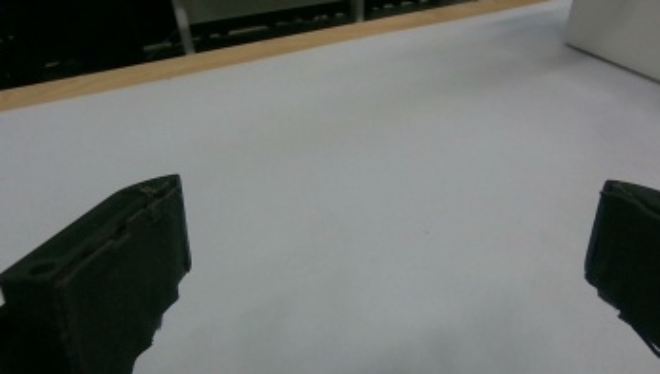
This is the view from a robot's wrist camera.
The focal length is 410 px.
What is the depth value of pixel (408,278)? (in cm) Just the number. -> 20.1
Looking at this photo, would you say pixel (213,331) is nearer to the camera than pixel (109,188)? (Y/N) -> Y
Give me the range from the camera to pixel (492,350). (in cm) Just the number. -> 17.1
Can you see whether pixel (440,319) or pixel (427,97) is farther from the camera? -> pixel (427,97)
